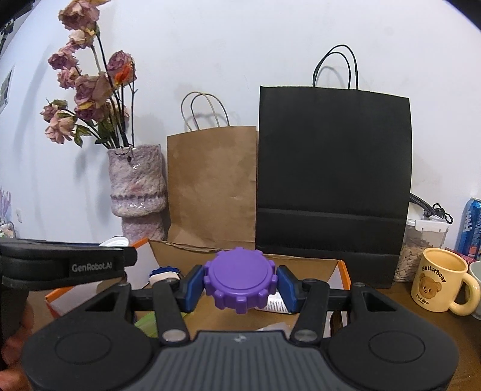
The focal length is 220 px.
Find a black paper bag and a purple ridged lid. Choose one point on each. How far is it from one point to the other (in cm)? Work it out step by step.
Black paper bag: at (334, 163), depth ≈ 31.0 cm
Purple ridged lid: at (241, 278), depth ≈ 13.5 cm
Offset in the image plane ≈ 18.4 cm
Depth offset = 31.0 - 13.5 = 17.5 cm
Straight-line distance = √(offset in the image plane² + depth offset²) = √(18.4² + 17.5²) = 25.4 cm
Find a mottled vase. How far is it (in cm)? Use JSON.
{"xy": [137, 181], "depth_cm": 41.6}
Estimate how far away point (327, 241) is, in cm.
34.1
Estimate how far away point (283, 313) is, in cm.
28.9
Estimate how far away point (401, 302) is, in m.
0.28
